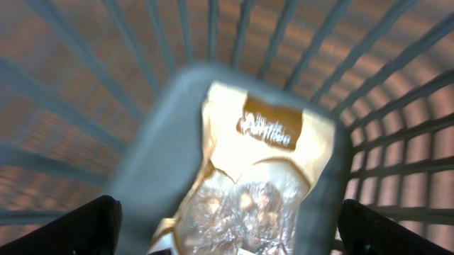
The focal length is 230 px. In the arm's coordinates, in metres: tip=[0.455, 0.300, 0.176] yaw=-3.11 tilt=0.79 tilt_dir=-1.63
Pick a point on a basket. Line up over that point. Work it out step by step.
Basket: at (112, 64)
Going straight down, the gripper lands at: (213, 208)
Offset right in the picture ~ -0.088 m
Offset up in the picture ~ 0.109 m
Picture right, in the arm's axes = (cos(yaw), sin(yaw)) = (cos(-3.11), sin(-3.11)) = (-1.000, -0.032)
Picture up, in the arm's axes = (-sin(yaw), cos(yaw)) = (0.032, -1.000)
Move = offset right * picture right + offset up * picture up = -0.088 * (-1.000, -0.032) + 0.109 * (0.032, -1.000) = (0.091, -0.106) m
New position = tip + move = (0.455, 0.300) + (0.091, -0.106) = (0.546, 0.194) m
Length of the move = sqrt(0.091**2 + (-0.106)**2) = 0.140 m
Lined up before the move (within 0.02 m)? 0.140 >= 0.02, so no
